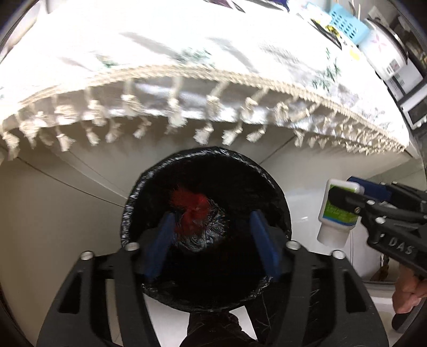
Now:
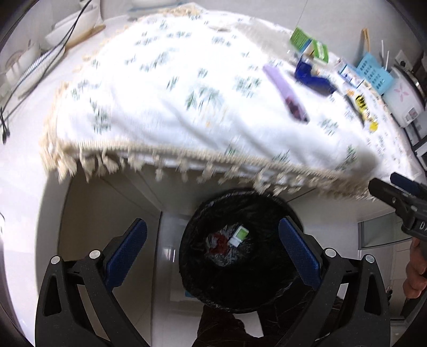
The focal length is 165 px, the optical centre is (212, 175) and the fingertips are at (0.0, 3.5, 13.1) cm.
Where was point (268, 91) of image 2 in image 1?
out of view
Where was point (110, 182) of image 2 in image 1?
[37, 165]
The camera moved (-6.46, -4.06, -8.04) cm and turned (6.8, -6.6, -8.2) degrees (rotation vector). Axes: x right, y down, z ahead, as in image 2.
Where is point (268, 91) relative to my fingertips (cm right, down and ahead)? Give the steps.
In image 1: out of view, so can't triangulate
Depth by eye: about 16.7 cm
Right of the camera: about 6.6 cm
Down from the camera: about -9.8 cm
From the fingertips = (right, down, depth) - fingertips = (6.6, -9.8, 16.7) - (0.0, 3.5, 13.1) = (6.6, -13.3, 3.6) cm
Would closing now pinch that exact spot? no
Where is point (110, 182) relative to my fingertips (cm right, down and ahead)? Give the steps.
In image 1: (37, 165)
Lens distortion: too large to triangulate
Depth by eye: about 28.2 cm
Right of the camera: about -20.1 cm
Down from the camera: about 1.3 cm
From the fingertips = (right, down, depth) - fingertips = (-20.1, 1.3, 28.2) - (0.0, 3.5, 13.1) = (-20.1, -2.2, 15.1) cm
Would closing now pinch that exact spot? no
